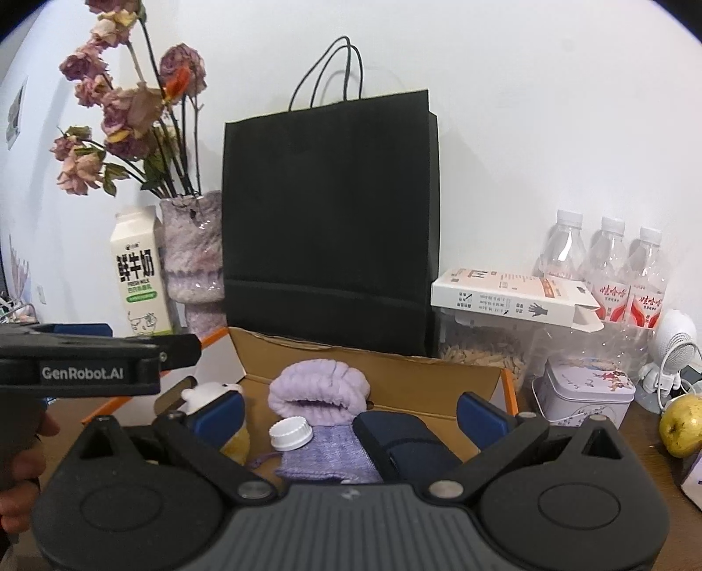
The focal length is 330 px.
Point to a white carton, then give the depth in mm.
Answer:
(509,297), 255 mm

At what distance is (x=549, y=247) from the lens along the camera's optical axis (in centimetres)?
33.4

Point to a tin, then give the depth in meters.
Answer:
(588, 391), 0.256 meters

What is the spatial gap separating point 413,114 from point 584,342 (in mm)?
316

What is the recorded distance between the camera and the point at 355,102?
266 millimetres

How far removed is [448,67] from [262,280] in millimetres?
358

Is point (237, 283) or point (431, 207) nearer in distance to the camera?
point (431, 207)

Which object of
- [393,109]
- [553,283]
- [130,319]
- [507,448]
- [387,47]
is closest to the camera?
[507,448]

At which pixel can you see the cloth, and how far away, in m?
[327,457], 0.266 m

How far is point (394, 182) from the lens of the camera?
0.276 meters

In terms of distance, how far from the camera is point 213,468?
61 mm

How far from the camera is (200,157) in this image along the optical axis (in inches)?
18.45

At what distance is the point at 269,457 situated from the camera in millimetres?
283

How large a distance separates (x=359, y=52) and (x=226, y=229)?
0.300 meters

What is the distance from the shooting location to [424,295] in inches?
11.82

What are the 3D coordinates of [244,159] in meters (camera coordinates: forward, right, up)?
(0.331, -0.125, 0.182)

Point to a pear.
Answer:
(682, 424)

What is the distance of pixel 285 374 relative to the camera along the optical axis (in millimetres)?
318

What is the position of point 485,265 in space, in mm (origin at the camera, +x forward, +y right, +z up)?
(386, 169, 65)

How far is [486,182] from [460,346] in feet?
0.663

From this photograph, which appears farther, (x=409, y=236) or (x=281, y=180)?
(x=281, y=180)
